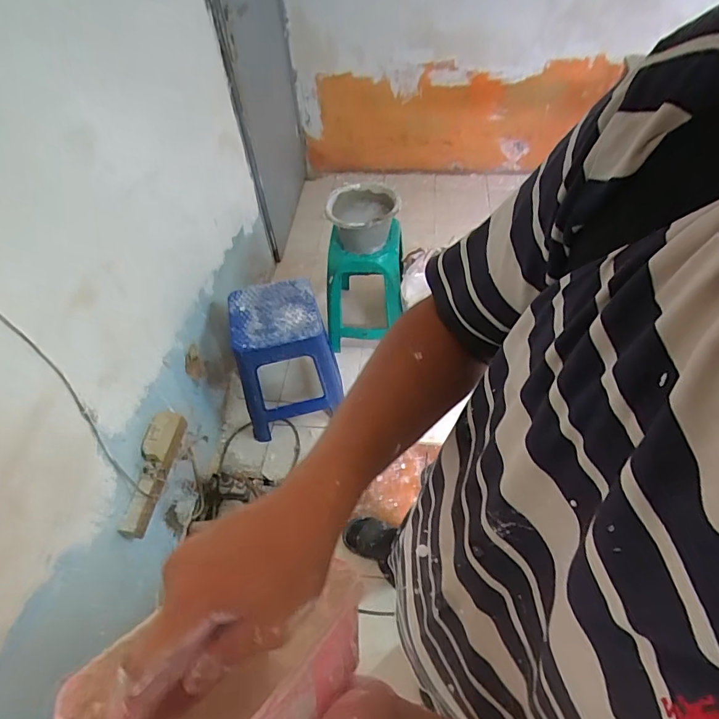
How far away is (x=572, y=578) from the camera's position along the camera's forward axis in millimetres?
224

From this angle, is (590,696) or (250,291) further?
(250,291)

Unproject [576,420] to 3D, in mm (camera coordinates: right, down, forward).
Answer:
(106, 30, 224)

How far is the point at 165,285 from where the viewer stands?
1.516m

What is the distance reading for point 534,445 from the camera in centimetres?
24.6

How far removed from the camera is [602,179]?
234 mm

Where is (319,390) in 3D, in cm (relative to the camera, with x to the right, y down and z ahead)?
(-15.2, 11.7, 173.0)

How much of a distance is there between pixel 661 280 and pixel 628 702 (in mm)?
178

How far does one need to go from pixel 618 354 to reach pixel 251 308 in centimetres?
129.2

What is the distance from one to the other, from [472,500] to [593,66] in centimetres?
267.4

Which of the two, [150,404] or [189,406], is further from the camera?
[189,406]

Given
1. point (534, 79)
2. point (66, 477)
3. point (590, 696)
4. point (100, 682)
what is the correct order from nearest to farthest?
point (590, 696), point (100, 682), point (66, 477), point (534, 79)

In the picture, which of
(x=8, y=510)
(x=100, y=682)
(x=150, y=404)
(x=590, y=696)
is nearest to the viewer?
(x=590, y=696)

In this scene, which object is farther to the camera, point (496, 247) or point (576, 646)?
point (496, 247)

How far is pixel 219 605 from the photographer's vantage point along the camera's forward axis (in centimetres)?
24.2

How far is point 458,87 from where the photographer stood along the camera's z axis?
2.314m

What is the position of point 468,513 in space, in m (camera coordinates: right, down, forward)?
(0.074, 0.104, 0.312)

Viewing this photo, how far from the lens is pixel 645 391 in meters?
0.198

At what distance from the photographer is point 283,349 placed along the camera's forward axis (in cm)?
137.7

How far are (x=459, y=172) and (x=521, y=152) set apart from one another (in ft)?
1.217

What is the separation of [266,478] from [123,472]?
505 mm

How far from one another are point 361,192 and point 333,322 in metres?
0.487

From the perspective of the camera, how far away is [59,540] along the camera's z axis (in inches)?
37.64
